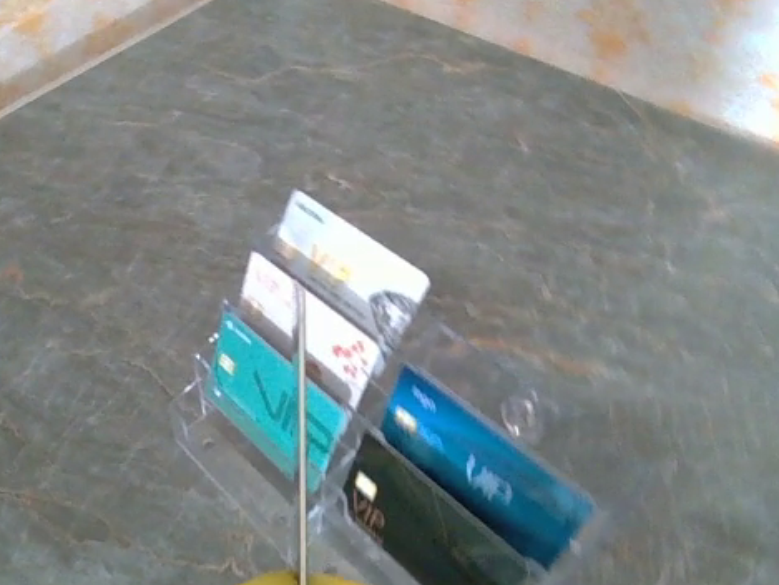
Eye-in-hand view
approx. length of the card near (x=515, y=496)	0.089 m
